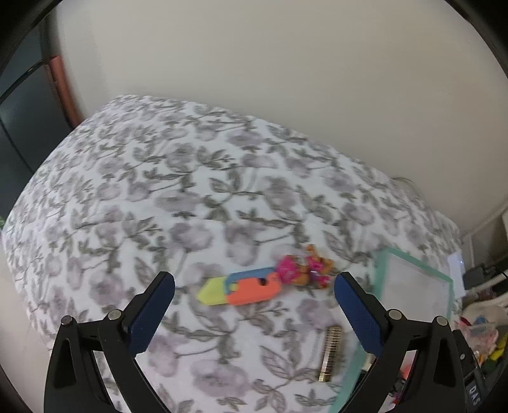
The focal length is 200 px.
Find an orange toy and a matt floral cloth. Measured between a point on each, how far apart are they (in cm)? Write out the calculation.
Orange toy: pixel (249, 290), depth ≈ 23.1 cm
Matt floral cloth: pixel (198, 192), depth ≈ 31.7 cm
Gap in the image plane ≈ 15.8 cm
Depth gap = 31.7 - 23.1 = 8.6 cm
Total distance = √(gap in the image plane² + depth gap²) = √(15.8² + 8.6²) = 18.0 cm
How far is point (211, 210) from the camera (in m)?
0.302
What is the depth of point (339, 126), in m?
0.385
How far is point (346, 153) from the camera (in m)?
0.423
